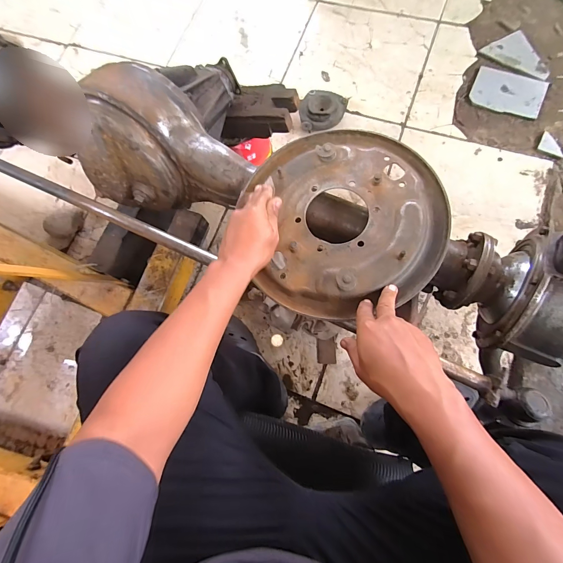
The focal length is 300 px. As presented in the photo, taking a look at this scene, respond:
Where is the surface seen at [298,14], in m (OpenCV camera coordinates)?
(0.057, -0.867, 0.961)

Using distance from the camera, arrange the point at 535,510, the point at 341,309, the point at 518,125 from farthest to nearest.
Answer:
the point at 518,125 > the point at 341,309 > the point at 535,510

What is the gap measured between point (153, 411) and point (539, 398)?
17.36 inches

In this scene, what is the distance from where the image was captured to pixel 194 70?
23.63 inches

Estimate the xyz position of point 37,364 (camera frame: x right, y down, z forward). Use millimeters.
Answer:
(-633, 213, 802)

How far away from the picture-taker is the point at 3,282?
0.712 m

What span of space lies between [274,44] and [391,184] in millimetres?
809

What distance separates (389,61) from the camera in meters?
0.890

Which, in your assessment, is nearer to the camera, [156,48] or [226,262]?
[226,262]

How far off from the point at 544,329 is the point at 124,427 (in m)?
0.487

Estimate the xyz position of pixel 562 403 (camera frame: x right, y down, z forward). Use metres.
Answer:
(0.585, 0.253, 0.633)

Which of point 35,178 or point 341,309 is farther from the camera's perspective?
point 35,178

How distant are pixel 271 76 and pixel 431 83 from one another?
47.2cm

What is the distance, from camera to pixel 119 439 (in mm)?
250

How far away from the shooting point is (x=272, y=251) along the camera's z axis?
0.406m

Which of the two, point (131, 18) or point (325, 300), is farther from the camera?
point (131, 18)

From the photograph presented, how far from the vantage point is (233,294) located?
36.0cm

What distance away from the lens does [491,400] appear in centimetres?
38.0

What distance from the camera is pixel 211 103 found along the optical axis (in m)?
0.592

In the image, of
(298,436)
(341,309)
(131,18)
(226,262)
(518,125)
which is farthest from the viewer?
(131,18)

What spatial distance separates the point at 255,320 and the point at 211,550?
1.700 feet

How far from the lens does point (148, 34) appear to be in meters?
1.038

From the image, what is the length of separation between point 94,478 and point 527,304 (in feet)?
1.567
